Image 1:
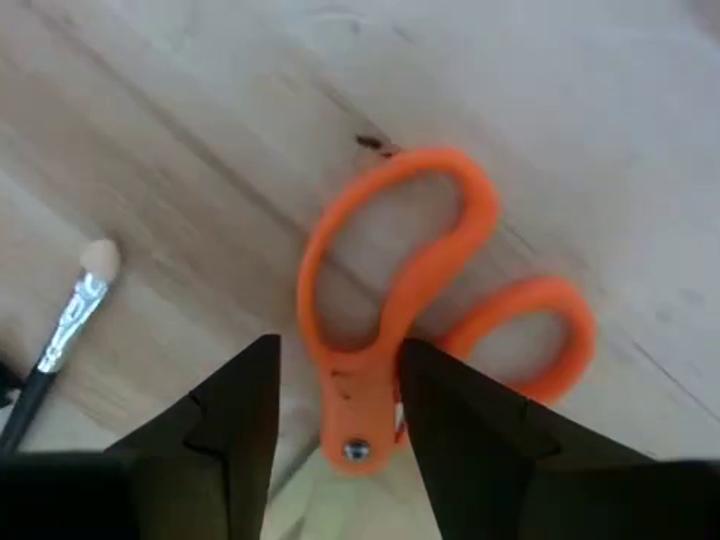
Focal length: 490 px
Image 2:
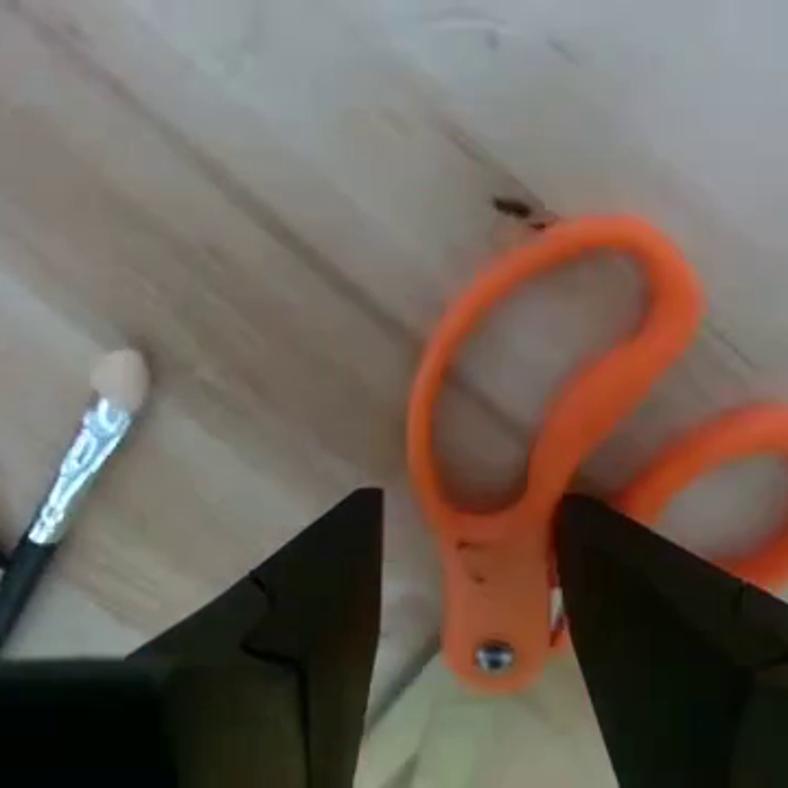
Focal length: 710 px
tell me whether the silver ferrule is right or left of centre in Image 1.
left
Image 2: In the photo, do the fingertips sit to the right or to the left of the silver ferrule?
right
